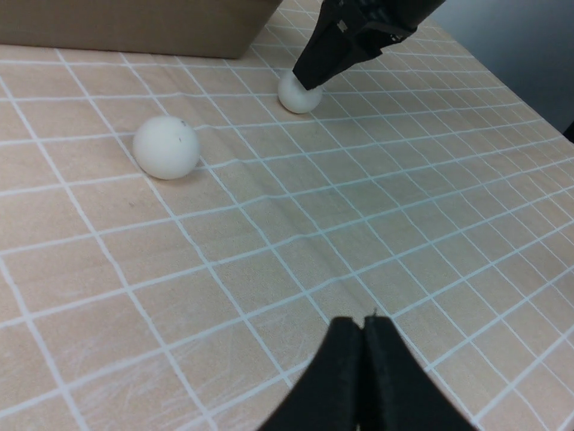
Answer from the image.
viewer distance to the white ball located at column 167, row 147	319 millimeters
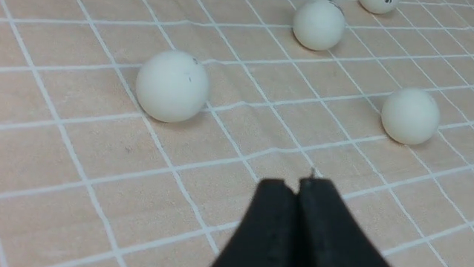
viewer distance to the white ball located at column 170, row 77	346 millimeters
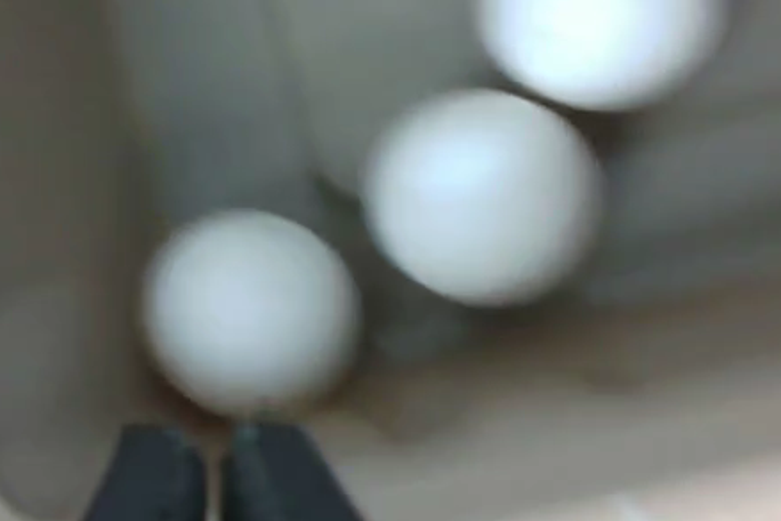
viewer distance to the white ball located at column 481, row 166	291 millimeters
